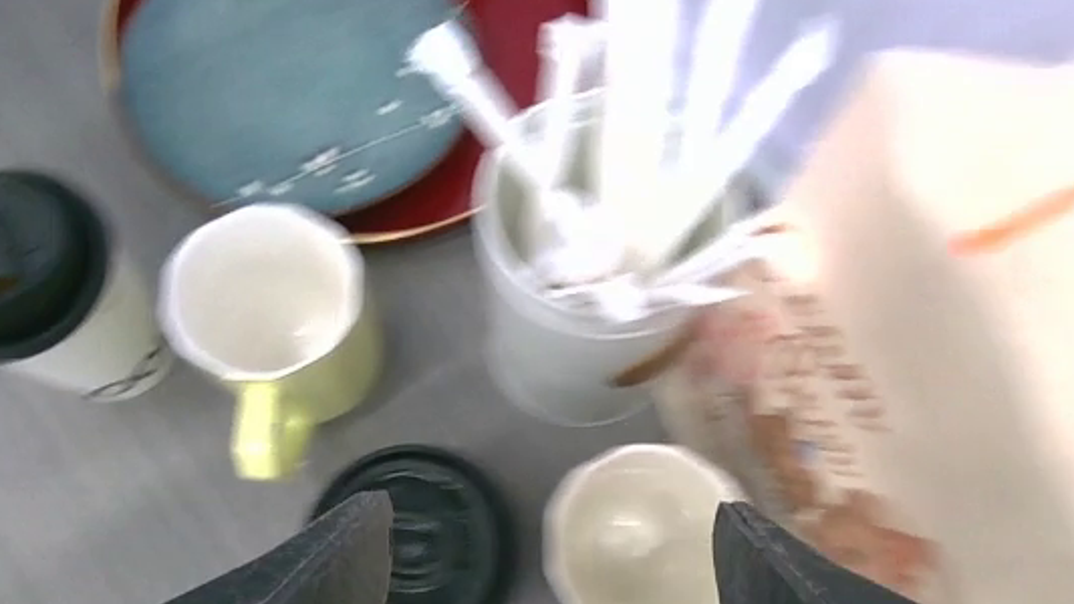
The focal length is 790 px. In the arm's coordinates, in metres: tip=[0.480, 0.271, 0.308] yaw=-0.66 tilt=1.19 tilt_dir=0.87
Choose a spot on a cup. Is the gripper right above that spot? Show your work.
Cup: pixel (266, 307)
Spot straight below the gripper: (514, 602)
Gap right in the picture ≈ -0.111 m
Gap up in the picture ≈ 0.125 m
Picture right, in the arm's axes = (cos(yaw), sin(yaw)) = (cos(-0.66), sin(-0.66)) = (0.790, -0.613)
Picture up, in the arm's axes = (-sin(yaw), cos(yaw)) = (0.613, 0.790)
Move = gap right × picture right + gap up × picture up = -0.111 × (0.790, -0.613) + 0.125 × (0.613, 0.790) = (-0.011, 0.167) m
New position = tip + move = (0.480, 0.271) + (-0.011, 0.167) = (0.469, 0.438) m
Length of the move = √((-0.011)² + 0.167²) = 0.167 m
Lined up (within 0.02 m)? 0.167 ≥ 0.02, so no
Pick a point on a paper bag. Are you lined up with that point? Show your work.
Paper bag: pixel (956, 393)
Spot straight below the gripper: (514, 602)
Gap right in the picture ≈ 0.112 m
Gap up in the picture ≈ 0.044 m
Picture right, in the arm's axes = (cos(yaw), sin(yaw)) = (cos(-0.66), sin(-0.66)) = (0.790, -0.613)
Picture up, in the arm's axes = (-sin(yaw), cos(yaw)) = (0.613, 0.790)
Move = gap right × picture right + gap up × picture up = 0.112 × (0.790, -0.613) + 0.044 × (0.613, 0.790) = (0.115, -0.034) m
New position = tip + move = (0.480, 0.271) + (0.115, -0.034) = (0.595, 0.237) m
Length of the move = √(0.115² + (-0.034)²) = 0.120 m
Lined up (within 0.02 m)? 0.120 ≥ 0.02, so no
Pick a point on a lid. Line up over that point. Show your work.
Lid: pixel (450, 532)
Spot straight below the gripper: (514, 602)
Gap right in the picture ≈ -0.026 m
Gap up in the picture ≈ 0.025 m
Picture right, in the arm's axes = (cos(yaw), sin(yaw)) = (cos(-0.66), sin(-0.66)) = (0.790, -0.613)
Picture up, in the arm's axes = (-sin(yaw), cos(yaw)) = (0.613, 0.790)
Move = gap right × picture right + gap up × picture up = -0.026 × (0.790, -0.613) + 0.025 × (0.613, 0.790) = (-0.005, 0.036) m
New position = tip + move = (0.480, 0.271) + (-0.005, 0.036) = (0.475, 0.307) m
Length of the move = √((-0.005)² + 0.036²) = 0.036 m
Already lined up (within 0.02 m)? 0.036 ≥ 0.02, so no
